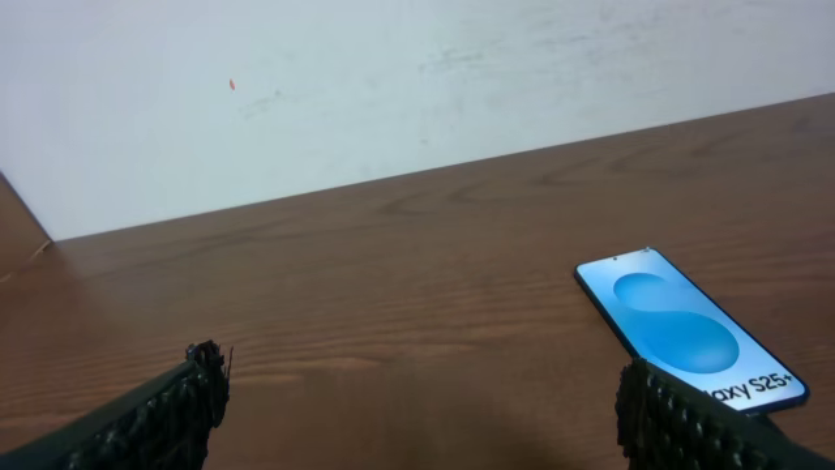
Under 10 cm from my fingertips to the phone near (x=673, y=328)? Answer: No.
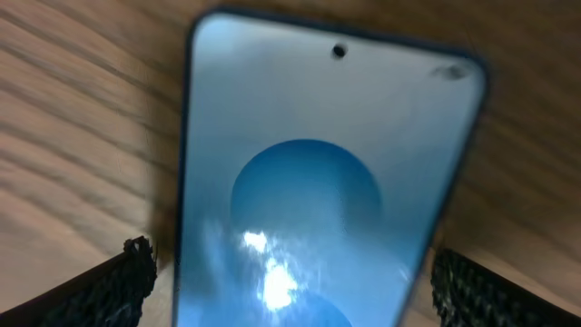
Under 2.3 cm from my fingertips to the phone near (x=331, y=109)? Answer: No.
